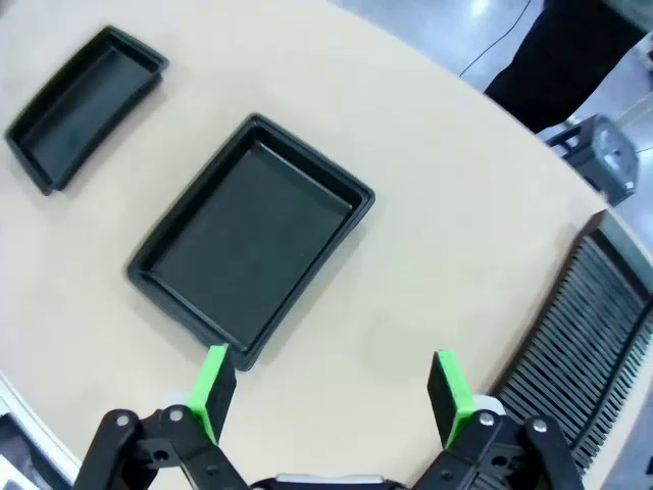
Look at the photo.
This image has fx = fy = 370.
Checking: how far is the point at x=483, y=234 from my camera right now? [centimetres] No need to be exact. Approximately 35 centimetres.
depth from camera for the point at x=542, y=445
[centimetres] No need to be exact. Approximately 8 centimetres.
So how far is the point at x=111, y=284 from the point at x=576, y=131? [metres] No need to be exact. Approximately 1.55 metres.
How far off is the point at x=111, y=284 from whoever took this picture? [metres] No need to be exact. Approximately 0.31 metres.
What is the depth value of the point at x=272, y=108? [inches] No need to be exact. Approximately 14 inches.
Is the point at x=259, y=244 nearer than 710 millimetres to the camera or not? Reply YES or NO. YES.
